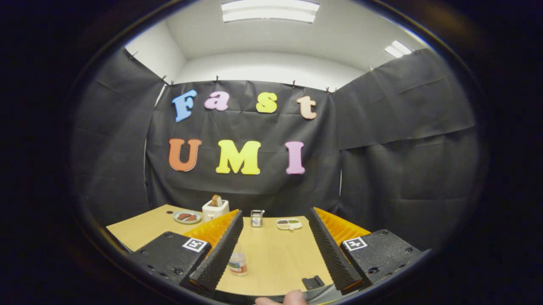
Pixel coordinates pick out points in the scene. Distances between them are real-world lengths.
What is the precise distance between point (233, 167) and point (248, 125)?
445 millimetres

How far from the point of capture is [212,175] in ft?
3.382

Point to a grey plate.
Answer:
(187, 217)

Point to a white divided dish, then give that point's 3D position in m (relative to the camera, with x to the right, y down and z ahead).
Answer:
[289,223], at (0.086, 0.475, 0.781)

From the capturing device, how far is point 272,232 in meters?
0.680

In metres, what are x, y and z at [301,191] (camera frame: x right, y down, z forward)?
(0.214, 0.315, 1.103)

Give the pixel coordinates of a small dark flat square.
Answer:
[313,282]

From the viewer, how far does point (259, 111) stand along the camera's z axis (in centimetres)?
121.7

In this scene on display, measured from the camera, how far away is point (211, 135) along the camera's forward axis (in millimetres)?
1104

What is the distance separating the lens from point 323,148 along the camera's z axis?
1193 millimetres

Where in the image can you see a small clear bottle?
[238, 262]

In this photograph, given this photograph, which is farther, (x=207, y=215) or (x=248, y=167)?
(x=248, y=167)

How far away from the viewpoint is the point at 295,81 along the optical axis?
1371 millimetres

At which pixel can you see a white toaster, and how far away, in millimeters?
[215, 208], 667 millimeters

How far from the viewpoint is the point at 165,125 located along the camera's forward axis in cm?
106.6

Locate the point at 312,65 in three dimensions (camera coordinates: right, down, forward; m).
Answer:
(0.521, -1.504, 1.488)

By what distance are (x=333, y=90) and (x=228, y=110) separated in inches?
48.26

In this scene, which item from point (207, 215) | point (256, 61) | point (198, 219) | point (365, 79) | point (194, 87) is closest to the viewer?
point (207, 215)

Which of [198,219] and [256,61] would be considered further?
[256,61]

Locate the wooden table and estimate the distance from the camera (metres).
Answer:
(275, 253), 0.474 metres

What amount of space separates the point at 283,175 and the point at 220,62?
1.864m

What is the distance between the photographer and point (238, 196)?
1015mm

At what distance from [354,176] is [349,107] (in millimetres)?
720
